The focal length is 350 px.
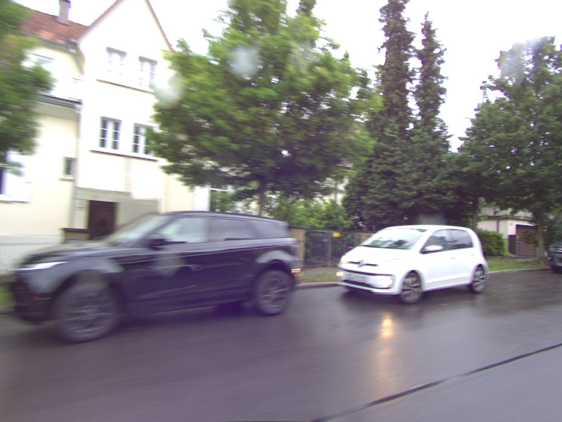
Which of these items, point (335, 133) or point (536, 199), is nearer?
point (335, 133)

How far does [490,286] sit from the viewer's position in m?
8.19

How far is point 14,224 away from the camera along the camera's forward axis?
10.9 m

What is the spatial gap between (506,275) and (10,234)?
596 inches

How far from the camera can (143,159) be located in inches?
489

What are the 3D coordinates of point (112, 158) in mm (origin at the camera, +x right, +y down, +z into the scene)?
(-5912, -1783, 11897)

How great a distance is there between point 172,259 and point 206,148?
4054 millimetres

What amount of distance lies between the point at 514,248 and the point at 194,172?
20.5 m

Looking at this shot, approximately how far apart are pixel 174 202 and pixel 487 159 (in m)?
12.3

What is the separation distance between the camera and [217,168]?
342 inches

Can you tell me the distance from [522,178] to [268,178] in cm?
1043

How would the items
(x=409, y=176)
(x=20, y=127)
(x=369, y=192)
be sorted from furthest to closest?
(x=369, y=192) → (x=409, y=176) → (x=20, y=127)

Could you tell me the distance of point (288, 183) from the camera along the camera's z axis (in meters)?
9.22

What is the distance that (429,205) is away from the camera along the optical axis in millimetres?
16017

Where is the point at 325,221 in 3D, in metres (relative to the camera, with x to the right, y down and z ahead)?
(2.22, 0.50, 17.60)

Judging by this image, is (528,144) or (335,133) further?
(528,144)

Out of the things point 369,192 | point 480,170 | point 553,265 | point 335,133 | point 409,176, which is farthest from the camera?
point 369,192

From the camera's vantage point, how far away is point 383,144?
16.1 meters

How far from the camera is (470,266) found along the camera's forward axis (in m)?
7.82

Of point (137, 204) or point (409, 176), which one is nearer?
point (137, 204)

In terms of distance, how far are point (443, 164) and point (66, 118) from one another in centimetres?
1595

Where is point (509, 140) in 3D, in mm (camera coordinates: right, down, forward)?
(8110, -2410, 12676)

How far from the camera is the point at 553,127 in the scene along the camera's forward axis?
1469cm
